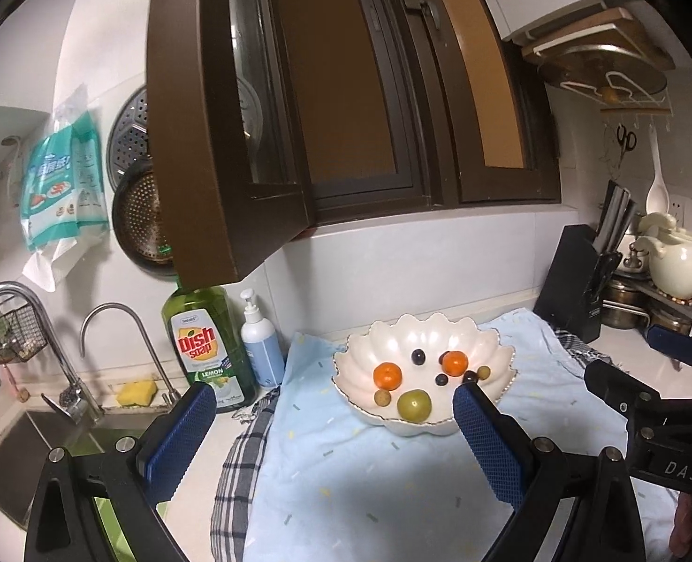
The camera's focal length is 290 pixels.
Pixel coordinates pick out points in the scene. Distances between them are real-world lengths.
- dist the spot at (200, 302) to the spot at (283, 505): 30 cm.
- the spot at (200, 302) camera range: 38 cm.
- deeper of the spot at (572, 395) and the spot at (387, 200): The spot at (387, 200).
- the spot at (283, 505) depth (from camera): 25 cm.
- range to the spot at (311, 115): 56 cm.
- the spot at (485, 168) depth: 56 cm.
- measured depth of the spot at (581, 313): 42 cm.
